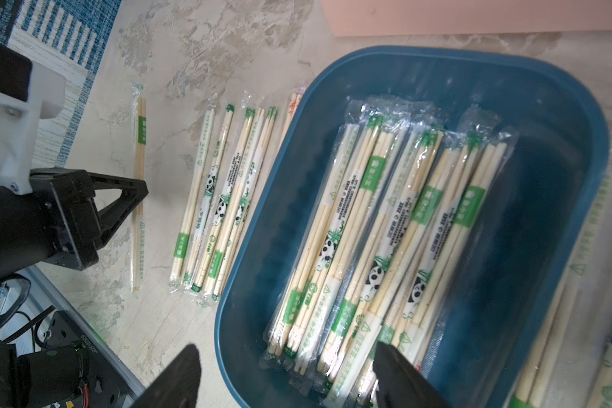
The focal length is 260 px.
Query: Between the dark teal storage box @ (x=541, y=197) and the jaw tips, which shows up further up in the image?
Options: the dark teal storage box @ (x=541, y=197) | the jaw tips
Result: the dark teal storage box @ (x=541, y=197)
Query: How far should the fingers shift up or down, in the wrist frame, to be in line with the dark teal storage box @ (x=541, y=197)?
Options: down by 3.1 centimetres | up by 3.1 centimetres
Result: up by 3.1 centimetres
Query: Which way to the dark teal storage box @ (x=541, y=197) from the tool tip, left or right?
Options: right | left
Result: right
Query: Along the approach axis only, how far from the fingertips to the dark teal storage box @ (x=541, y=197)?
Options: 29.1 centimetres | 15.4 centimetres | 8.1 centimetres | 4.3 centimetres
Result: 8.1 centimetres
